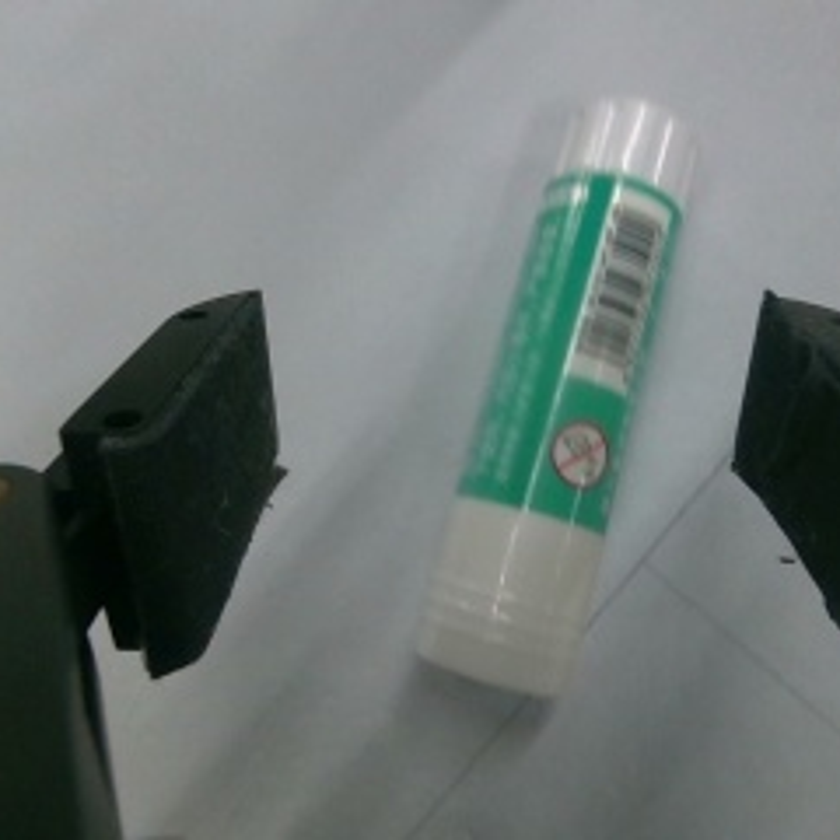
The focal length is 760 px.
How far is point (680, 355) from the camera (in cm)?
14.3
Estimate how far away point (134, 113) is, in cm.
15.4
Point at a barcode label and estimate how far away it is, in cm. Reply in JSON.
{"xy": [635, 232], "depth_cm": 12.2}
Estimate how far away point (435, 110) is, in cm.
15.3
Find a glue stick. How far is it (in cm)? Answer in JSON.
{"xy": [512, 582], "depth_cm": 11.2}
